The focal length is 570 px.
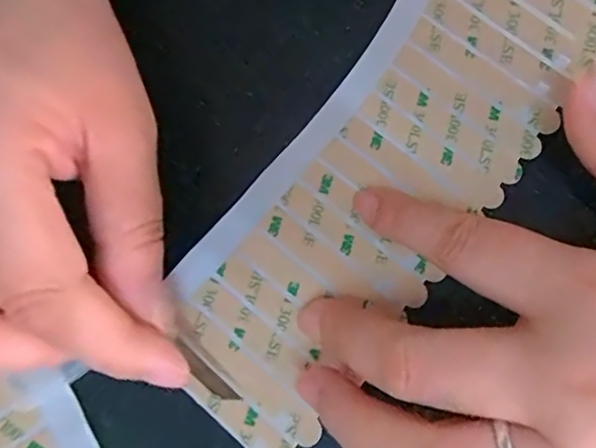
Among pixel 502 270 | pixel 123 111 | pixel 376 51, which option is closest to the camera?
pixel 502 270

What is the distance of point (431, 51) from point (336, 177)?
0.06 m

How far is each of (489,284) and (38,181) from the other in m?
0.12

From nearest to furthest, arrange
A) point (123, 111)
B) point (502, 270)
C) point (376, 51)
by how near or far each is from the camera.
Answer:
point (502, 270) < point (123, 111) < point (376, 51)

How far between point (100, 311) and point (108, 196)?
3.4 cm

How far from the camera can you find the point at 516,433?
0.13 meters

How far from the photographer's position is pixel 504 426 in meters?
0.13

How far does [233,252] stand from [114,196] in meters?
0.05

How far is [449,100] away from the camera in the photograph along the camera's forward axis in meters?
0.20

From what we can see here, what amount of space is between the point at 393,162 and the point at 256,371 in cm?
8.4

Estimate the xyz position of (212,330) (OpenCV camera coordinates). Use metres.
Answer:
(-0.027, 0.035, 0.199)

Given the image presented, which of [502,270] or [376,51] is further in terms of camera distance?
[376,51]

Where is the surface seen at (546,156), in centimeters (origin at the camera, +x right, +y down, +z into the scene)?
(8.6, -2.3, 18.4)

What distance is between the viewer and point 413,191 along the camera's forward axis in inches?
7.78

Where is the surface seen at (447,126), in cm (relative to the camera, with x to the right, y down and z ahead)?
(5.3, -3.5, 19.5)

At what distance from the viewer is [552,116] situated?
18.1 centimetres

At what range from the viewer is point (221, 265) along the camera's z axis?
0.20 m

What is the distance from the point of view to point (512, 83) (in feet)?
0.61

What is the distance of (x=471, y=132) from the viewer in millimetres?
192

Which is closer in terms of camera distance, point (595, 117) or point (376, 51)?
point (595, 117)

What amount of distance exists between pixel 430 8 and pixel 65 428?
182mm

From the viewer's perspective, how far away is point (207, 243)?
0.676 ft

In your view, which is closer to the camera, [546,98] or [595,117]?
[595,117]
